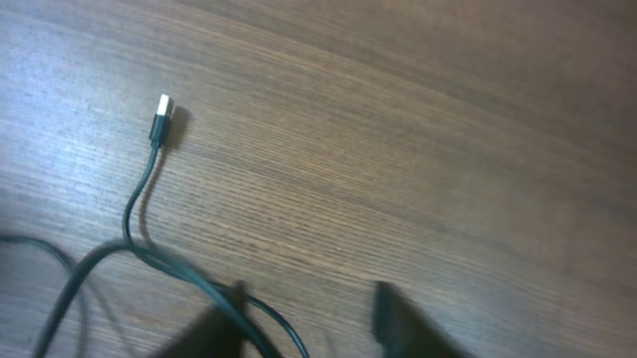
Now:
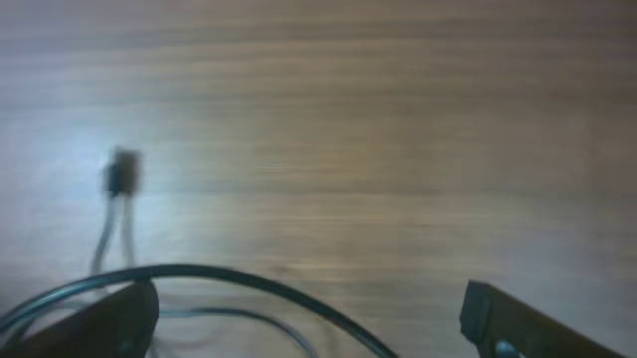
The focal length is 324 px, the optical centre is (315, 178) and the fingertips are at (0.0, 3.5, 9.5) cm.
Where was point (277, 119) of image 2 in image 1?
[328, 125]
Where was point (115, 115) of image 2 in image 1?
[177, 69]
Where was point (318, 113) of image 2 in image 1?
[369, 133]
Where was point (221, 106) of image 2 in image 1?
[280, 95]
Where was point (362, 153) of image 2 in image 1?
[396, 179]
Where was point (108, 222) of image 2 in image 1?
[149, 171]
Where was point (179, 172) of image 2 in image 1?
[223, 141]
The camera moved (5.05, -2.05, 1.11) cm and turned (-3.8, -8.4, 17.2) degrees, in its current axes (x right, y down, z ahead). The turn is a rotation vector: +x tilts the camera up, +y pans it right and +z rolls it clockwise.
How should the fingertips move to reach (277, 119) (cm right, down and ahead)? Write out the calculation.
Match in image 1: (328, 125)
Lens distortion: small
Without the rotation = (328, 125) rotated by (3.8, 8.4, -17.2) degrees = (356, 93)
Parallax in x = 356 - 277 = 79 px
Pixels from centre = 356 - 315 = 41 px
Depth = (focal length × move right - pixels from centre × move ahead) / parallax = (324 × 5.05 - 41 × 1.11) / 79 = (1636.2 - 45.51) / 79 = 1590.69 / 79 = 20.1 cm
Right of the camera = (x - centre x) × depth / focal length = (277 - 315) × 20.1 / 324 = -2.4 cm
Down from the camera = (y - centre y) × depth / focal length = (119 - 178) × 20.1 / 324 = -3.7 cm
From the fingertips = (right, down, depth) - fingertips = (-2.4, -3.7, 20.1) - (0.0, 3.5, 9.5) = (-2.4, -7.2, 10.6) cm
Between the fingers? no
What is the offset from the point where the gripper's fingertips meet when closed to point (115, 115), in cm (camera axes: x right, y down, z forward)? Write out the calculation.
Match in image 1: (177, 69)
Lens distortion: small
Without the rotation = (177, 69) rotated by (3.8, 8.4, -17.2) degrees = (200, 89)
Parallax in x = 200 - 115 = 85 px
Pixels from centre = 200 - 315 = -115 px
Depth = (focal length × move right - pixels from centre × move ahead) / parallax = (324 × 5.05 - (-115) × 1.11) / 85 = (1636.2 - (-127.65)) / 85 = 1763.85 / 85 = 20.8 cm
Right of the camera = (x - centre x) × depth / focal length = (115 - 315) × 20.8 / 324 = -12.8 cm
Down from the camera = (y - centre y) × depth / focal length = (115 - 178) × 20.8 / 324 = -4.0 cm
From the fingertips = (right, down, depth) - fingertips = (-12.8, -4.0, 20.8) - (0.0, 3.5, 9.5) = (-12.8, -7.5, 11.3) cm
Between the fingers? no
